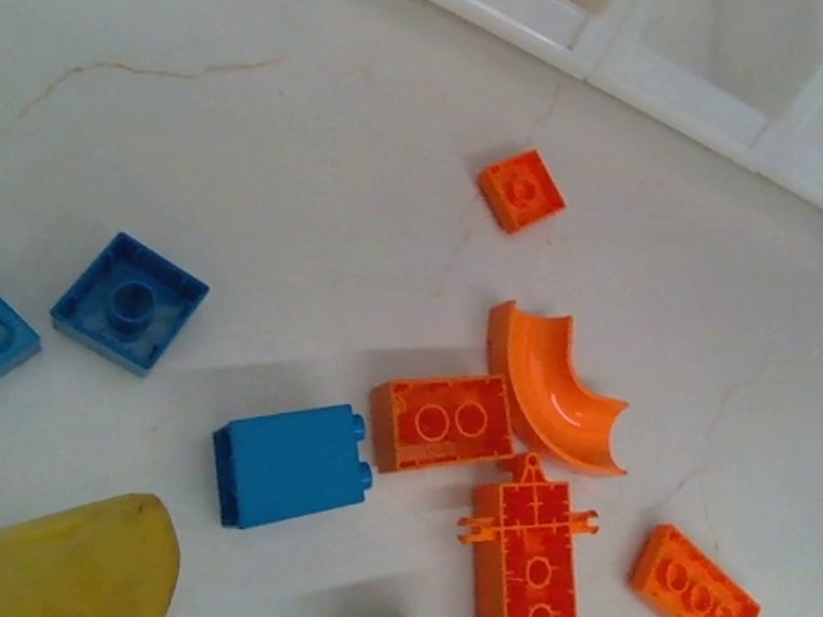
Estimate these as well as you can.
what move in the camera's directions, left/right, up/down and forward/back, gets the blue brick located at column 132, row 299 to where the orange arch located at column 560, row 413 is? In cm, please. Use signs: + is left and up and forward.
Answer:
-13.9, -5.1, 7.5
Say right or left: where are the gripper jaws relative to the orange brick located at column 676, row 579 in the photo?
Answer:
left
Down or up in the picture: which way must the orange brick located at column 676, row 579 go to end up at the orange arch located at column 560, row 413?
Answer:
up
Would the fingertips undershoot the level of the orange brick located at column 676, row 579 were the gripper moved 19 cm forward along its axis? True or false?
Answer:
False.
